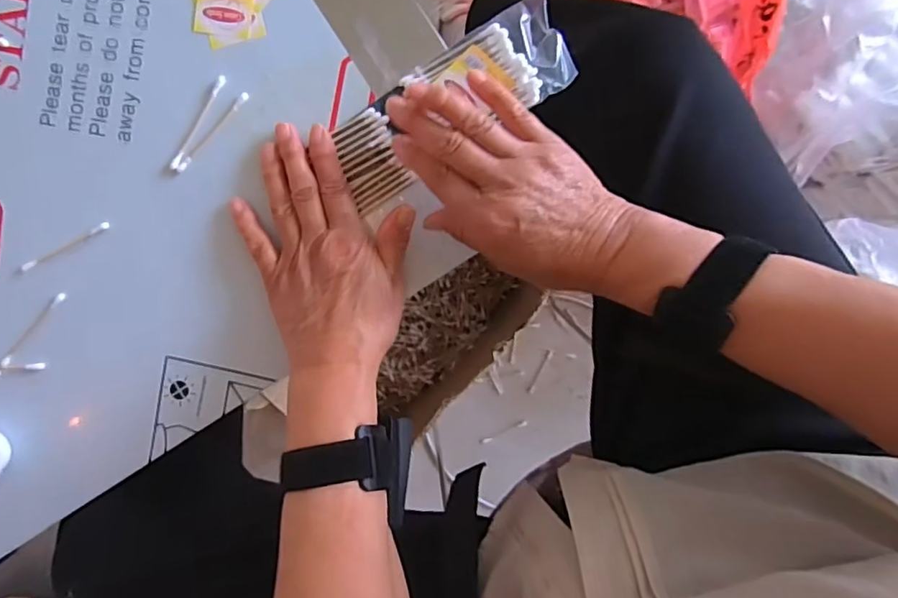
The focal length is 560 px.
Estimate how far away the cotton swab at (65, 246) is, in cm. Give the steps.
Opposite edges: (19, 273), (110, 224)
Real size ≈ 7.4 cm
Size in the image = √((110 − 19)² + (273 − 224)²) = 103 px
Distance = focal length × real size ÷ size in the image = 560 × 7.4 ÷ 103 = 40.2 cm
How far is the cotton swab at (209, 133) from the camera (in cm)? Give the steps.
Opposite edges: (248, 92), (177, 170)
Real size ≈ 7.3 cm
Size in the image = √((248 − 177)² + (170 − 92)²) = 105 px
Distance = focal length × real size ÷ size in the image = 560 × 7.3 ÷ 105 = 38.9 cm
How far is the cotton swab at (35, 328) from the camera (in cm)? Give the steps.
Opposite edges: (64, 292), (1, 366)
Real size ≈ 7.1 cm
Size in the image = √((64 − 1)² + (366 − 292)²) = 97 px
Distance = focal length × real size ÷ size in the image = 560 × 7.1 ÷ 97 = 41.0 cm
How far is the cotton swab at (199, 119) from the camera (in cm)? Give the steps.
Opposite edges: (223, 74), (171, 172)
Real size ≈ 7.6 cm
Size in the image = √((223 − 171)² + (172 − 74)²) = 111 px
Distance = focal length × real size ÷ size in the image = 560 × 7.6 ÷ 111 = 38.3 cm
